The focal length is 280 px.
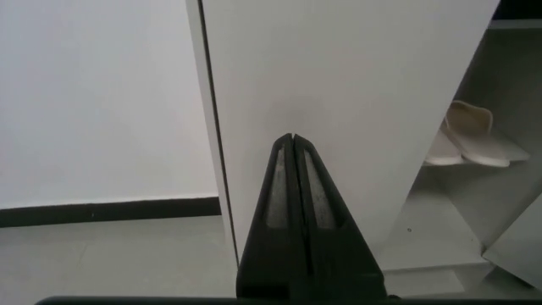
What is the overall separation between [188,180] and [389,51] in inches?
17.20

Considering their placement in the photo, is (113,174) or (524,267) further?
(113,174)

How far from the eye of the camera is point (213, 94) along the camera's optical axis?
0.19 m

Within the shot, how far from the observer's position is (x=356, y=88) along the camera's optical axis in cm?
20.6

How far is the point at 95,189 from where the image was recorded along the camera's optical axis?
0.54m

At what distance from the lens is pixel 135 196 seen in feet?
1.81

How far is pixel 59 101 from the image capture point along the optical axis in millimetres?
423

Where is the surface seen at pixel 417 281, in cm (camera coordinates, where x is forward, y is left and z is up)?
(48.4, -25.8, -22.1)

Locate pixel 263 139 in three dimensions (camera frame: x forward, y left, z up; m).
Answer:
(0.224, 0.005, 0.013)

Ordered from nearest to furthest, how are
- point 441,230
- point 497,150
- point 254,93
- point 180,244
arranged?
point 254,93 → point 497,150 → point 441,230 → point 180,244

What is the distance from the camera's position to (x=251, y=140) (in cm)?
22.3

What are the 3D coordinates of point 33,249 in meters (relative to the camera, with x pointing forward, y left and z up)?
(0.544, 0.460, -0.184)

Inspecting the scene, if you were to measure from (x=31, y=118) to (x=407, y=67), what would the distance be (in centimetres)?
52.9

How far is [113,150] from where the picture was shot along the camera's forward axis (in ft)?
1.59

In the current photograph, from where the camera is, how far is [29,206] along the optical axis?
55.1cm

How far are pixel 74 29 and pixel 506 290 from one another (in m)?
0.80

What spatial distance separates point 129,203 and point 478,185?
0.62m

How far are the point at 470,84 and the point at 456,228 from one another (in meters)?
0.23

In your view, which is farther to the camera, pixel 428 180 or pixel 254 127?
pixel 428 180

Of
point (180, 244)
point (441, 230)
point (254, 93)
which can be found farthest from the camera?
point (180, 244)

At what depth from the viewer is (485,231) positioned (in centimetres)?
41.8

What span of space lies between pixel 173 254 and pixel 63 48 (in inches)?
14.97

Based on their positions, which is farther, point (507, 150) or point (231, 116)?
point (507, 150)
